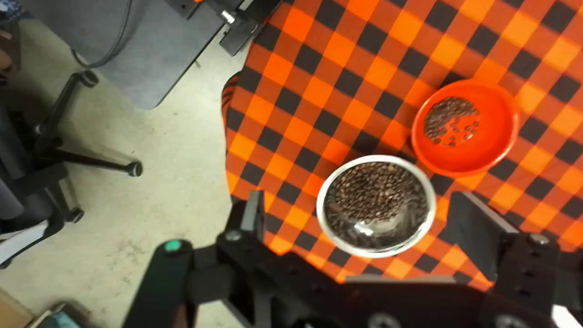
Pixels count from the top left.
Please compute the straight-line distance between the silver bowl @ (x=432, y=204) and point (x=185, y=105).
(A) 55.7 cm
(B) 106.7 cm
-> B
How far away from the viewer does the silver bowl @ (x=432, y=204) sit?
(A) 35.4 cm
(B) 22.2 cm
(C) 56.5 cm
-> C
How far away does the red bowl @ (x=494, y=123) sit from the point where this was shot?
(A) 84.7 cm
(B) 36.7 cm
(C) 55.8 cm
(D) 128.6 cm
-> C
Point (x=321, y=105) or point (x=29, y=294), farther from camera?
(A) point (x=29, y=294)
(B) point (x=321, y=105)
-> A
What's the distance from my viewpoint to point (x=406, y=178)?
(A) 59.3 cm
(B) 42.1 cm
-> A
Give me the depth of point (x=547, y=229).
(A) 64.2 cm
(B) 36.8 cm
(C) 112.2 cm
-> A
